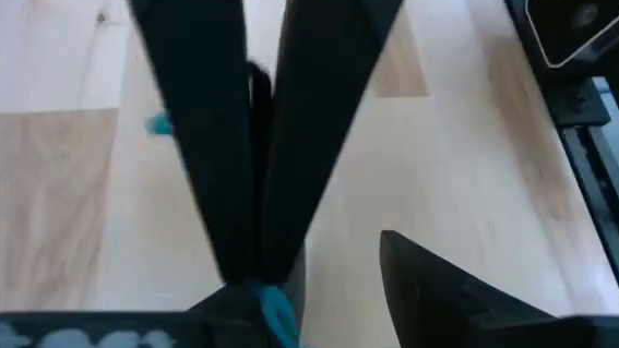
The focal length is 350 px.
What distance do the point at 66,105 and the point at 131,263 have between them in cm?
7.4

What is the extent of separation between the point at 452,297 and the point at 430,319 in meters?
0.01

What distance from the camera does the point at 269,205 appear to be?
2.09 inches

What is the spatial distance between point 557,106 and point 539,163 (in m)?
0.03

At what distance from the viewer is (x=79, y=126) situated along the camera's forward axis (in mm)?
140

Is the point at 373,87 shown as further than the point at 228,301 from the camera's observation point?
Yes

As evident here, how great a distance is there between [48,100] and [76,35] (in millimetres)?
35

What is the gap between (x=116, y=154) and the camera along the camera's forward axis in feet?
0.45

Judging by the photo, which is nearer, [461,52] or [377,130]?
[377,130]

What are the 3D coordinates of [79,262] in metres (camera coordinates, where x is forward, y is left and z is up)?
(0.118, 0.078, -0.030)

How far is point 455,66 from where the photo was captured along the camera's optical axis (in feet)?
0.54

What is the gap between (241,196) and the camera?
5.2 cm

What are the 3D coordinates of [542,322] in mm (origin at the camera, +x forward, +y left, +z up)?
(42, -29, -18)

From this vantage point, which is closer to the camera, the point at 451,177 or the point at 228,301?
the point at 228,301

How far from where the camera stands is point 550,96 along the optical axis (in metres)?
0.16

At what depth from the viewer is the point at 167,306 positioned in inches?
4.50

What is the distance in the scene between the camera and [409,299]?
8.1cm
